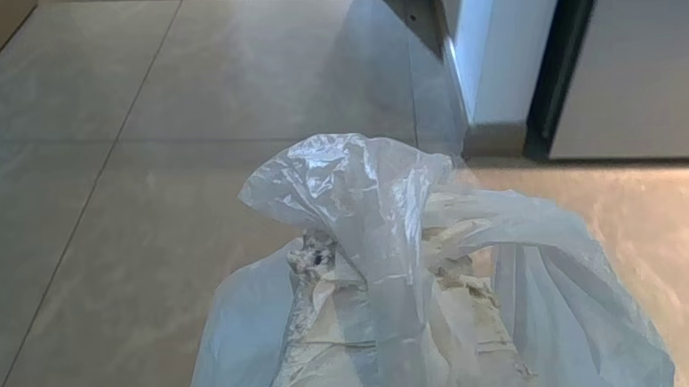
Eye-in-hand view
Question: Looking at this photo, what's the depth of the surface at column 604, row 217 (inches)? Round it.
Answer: 40 inches

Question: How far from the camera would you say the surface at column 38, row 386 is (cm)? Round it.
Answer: 80 centimetres

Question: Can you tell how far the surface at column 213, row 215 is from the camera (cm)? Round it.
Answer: 104 centimetres

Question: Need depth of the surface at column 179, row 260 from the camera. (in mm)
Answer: 968 millimetres

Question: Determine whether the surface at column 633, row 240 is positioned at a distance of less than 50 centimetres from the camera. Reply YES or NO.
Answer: NO

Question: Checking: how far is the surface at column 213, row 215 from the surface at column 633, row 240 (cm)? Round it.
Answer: 73 centimetres

